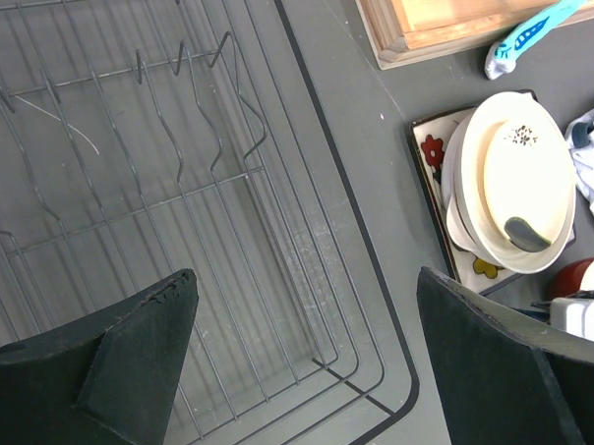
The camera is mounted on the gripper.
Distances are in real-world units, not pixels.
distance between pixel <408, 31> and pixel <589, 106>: 36.1 cm.
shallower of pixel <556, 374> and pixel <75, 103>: Pixel <556, 374>.
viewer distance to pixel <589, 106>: 54.9 cm.
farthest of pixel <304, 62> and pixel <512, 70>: Pixel <512, 70>.
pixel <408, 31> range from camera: 37.5 cm.
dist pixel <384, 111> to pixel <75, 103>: 29.7 cm.
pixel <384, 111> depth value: 42.1 cm.
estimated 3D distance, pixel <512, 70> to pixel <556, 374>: 54.4 cm.
